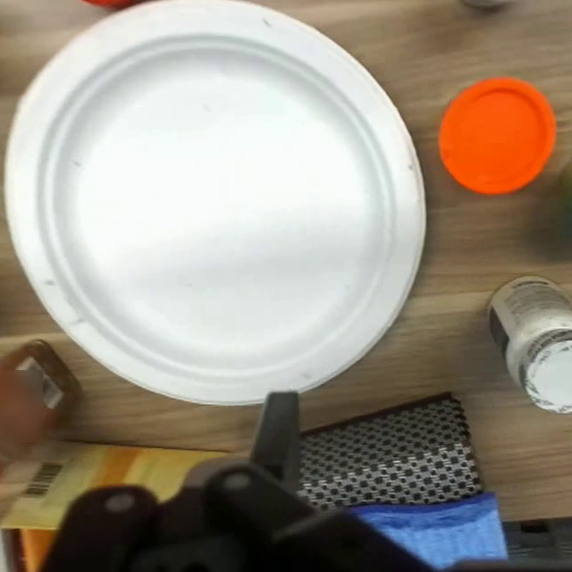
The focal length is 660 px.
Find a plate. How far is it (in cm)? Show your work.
Pixel: (216, 189)
Opposite edges: (6, 202), (424, 202)
Apparent span = 424 - 6 = 418 px
True span ≈ 21.9 cm
Depth = focal length · true span / apparent span = 660 · 21.9 / 418 = 34.6 cm
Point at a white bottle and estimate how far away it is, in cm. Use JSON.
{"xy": [546, 336], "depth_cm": 31.2}
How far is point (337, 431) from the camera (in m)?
0.402
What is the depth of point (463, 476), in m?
0.365
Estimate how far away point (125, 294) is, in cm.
38.1
